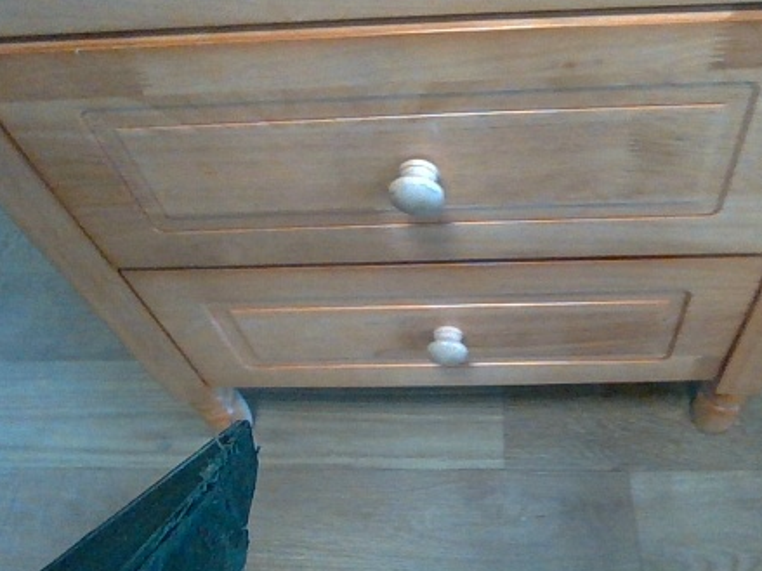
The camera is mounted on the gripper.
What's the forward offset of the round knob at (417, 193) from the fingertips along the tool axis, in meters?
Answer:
Roughly 0.213 m.
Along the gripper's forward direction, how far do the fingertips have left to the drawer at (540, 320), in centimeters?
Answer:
Estimated 28.2 cm.
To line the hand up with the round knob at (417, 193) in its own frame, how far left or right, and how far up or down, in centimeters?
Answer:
You'd move 3.2 cm to the left and 5.0 cm down.
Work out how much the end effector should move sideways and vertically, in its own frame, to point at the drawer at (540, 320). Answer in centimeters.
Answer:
The sideways and vertical offset from the gripper's axis to the drawer at (540, 320) is 3.4 cm to the right and 16.3 cm down.
